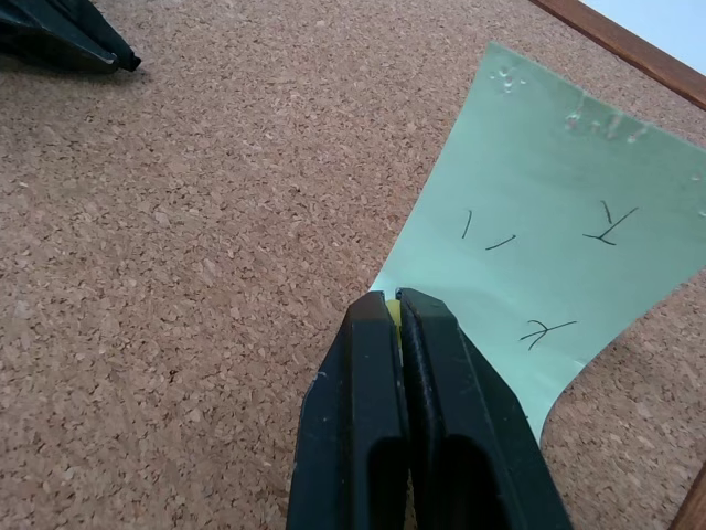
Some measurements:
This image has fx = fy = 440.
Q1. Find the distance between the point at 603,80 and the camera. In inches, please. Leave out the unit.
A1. 6.8

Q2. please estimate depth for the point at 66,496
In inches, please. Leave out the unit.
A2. 3.2

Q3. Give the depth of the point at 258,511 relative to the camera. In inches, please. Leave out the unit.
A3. 3.3

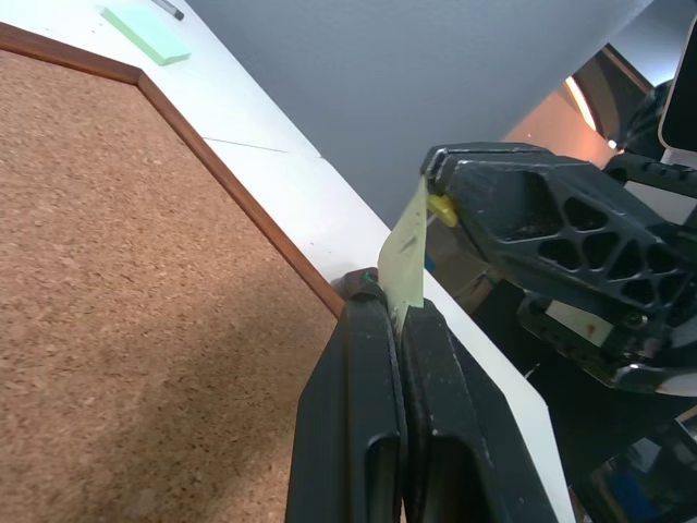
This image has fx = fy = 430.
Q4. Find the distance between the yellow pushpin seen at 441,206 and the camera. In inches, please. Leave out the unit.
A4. 3.1

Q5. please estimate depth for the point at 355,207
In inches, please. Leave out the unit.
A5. 18.4

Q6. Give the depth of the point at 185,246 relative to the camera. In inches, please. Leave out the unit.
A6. 7.2

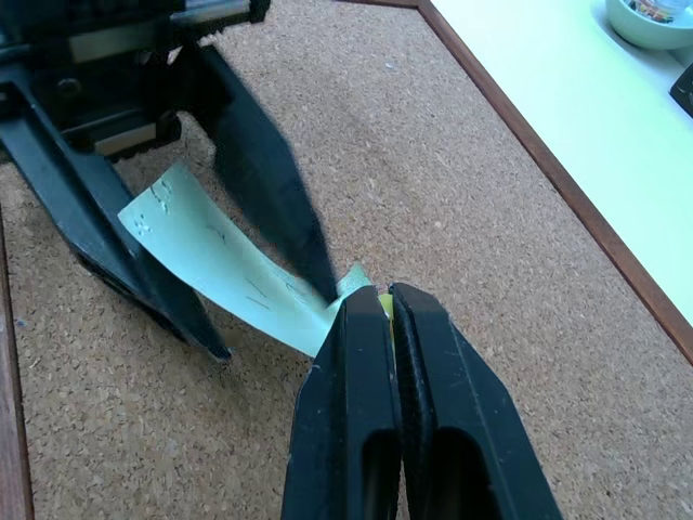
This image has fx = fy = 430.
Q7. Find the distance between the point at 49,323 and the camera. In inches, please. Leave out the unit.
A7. 4.9

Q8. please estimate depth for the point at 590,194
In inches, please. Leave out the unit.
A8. 10.8

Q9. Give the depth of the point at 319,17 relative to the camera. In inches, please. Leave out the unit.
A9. 10.3

